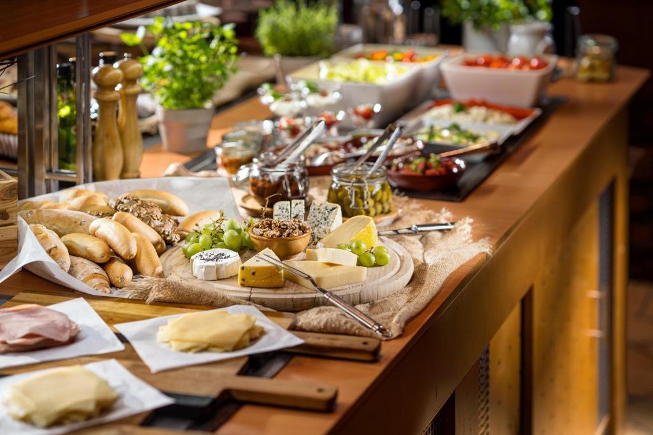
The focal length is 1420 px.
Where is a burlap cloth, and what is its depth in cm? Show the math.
Position in the image: (386, 309)
Edges: (131, 297), (488, 252)
Apparent size = sqrt((488 - 131)**2 + (297 - 252)**2) = 360 px
Real size ~ 49.8 cm
Depth = focal length * real size / apparent size = 1420 * 49.8 / 360 = 196.4 cm
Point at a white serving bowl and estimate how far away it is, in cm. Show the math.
Position in the image: (368, 92)
Edges: (289, 81), (418, 102)
Apparent size = sqrt((418 - 289)**2 + (102 - 81)**2) = 131 px
Real size ~ 28.3 cm
Depth = focal length * real size / apparent size = 1420 * 28.3 / 131 = 306.8 cm
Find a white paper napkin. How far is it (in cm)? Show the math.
Position in the image: (187, 358)
Edges: (132, 344), (303, 341)
Apparent size = sqrt((303 - 132)**2 + (344 - 341)**2) = 171 px
Real size ~ 21.6 cm
Depth = focal length * real size / apparent size = 1420 * 21.6 / 171 = 179.4 cm
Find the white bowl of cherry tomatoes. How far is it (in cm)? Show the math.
Position in the image: (499, 78)
Edges: (443, 75), (550, 78)
Apparent size = sqrt((550 - 443)**2 + (78 - 75)**2) = 107 px
Real size ~ 24.3 cm
Depth = focal length * real size / apparent size = 1420 * 24.3 / 107 = 322.5 cm
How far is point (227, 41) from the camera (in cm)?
283.9
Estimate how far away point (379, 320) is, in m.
1.89
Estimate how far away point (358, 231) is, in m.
2.04
